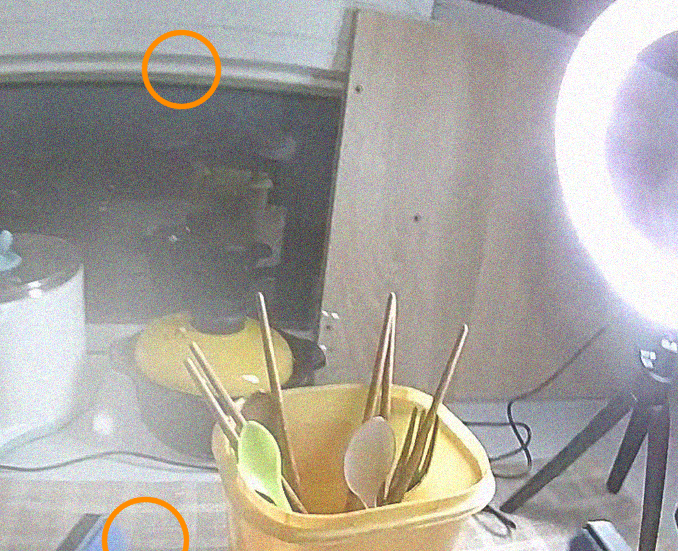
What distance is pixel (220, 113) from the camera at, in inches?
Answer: 23.7
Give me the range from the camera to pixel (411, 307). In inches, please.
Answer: 23.9
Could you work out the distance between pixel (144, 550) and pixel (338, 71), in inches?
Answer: 18.7
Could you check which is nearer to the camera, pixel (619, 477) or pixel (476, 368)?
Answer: pixel (619, 477)
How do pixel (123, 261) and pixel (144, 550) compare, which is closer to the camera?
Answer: pixel (144, 550)
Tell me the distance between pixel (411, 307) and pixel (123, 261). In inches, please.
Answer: 13.1
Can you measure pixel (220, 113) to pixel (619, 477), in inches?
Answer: 22.2
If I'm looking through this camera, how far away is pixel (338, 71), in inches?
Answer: 22.1
